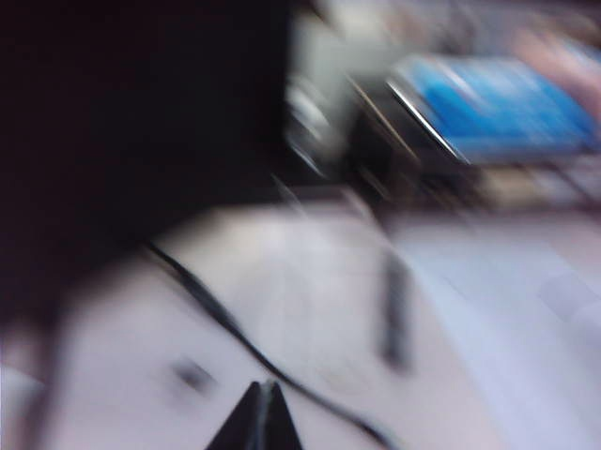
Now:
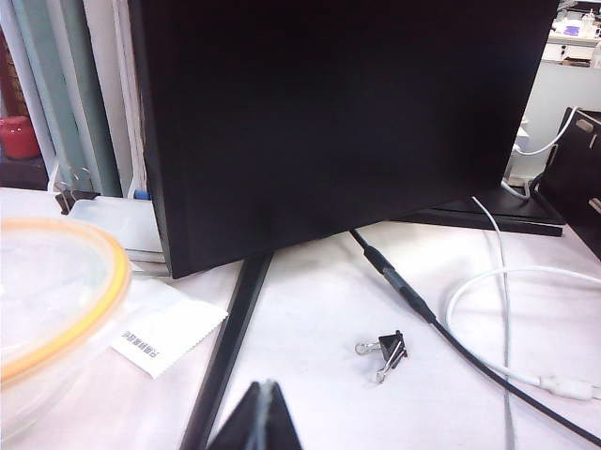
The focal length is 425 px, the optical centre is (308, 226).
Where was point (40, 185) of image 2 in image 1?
out of view
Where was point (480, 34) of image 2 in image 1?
[225, 56]
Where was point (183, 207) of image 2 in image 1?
out of view
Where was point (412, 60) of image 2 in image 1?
[154, 97]
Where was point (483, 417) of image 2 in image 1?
hidden
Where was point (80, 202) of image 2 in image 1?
out of view
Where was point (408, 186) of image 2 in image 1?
[189, 198]
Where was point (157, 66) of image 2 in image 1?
out of view
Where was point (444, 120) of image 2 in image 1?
[210, 136]
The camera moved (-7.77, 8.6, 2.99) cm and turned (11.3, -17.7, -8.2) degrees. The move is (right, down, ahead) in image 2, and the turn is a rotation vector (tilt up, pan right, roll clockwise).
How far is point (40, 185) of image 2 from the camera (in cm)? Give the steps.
In image 1: out of view, so can't triangulate
Estimated depth ≈ 38.7 cm
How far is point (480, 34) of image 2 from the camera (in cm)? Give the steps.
In image 1: (225, 56)
Lens distortion: small
Without the rotation = (225, 56) rotated by (-11.3, 17.7, 8.2) degrees = (376, 148)
Shift in y = 148 - 34 = 114 px
Pixels from centre = 148 - 226 = -78 px
Depth = (focal length · move down - pixels from centre · move ahead) / shift = (425 · 8.6 - (-78) · 2.99) / 114 = (3655 - (-233.22)) / 114 = 3888.22 / 114 = 34.1 cm
